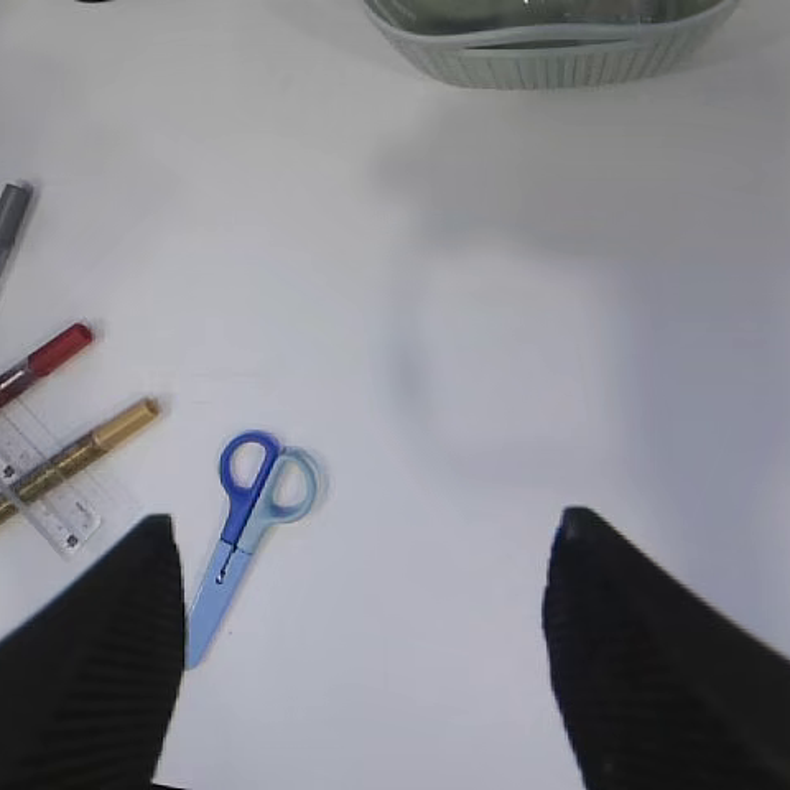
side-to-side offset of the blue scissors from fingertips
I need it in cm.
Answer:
Left 4.7 cm.
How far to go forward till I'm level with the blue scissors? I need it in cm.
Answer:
23.5 cm.
